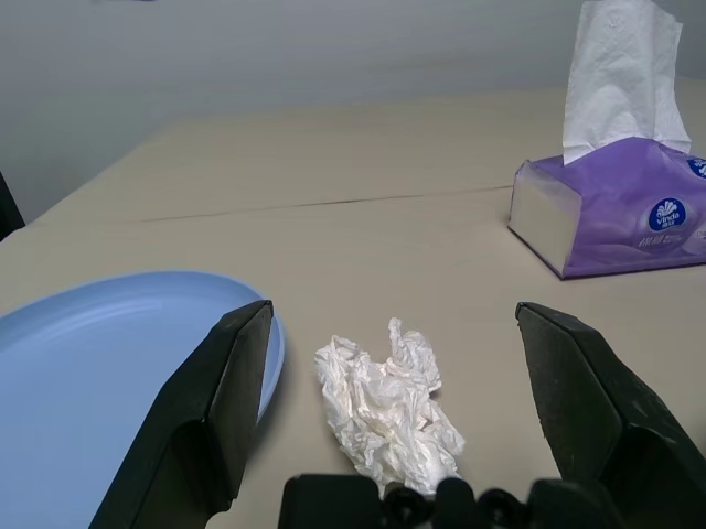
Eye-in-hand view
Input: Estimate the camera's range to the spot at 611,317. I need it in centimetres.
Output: 25.6
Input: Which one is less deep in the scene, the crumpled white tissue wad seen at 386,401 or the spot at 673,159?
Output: crumpled white tissue wad seen at 386,401
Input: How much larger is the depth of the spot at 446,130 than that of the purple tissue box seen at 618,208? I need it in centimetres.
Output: 42.6
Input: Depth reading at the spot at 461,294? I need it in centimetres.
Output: 28.8
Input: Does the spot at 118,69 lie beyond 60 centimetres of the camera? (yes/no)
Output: yes
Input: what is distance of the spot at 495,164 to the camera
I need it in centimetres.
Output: 52.4
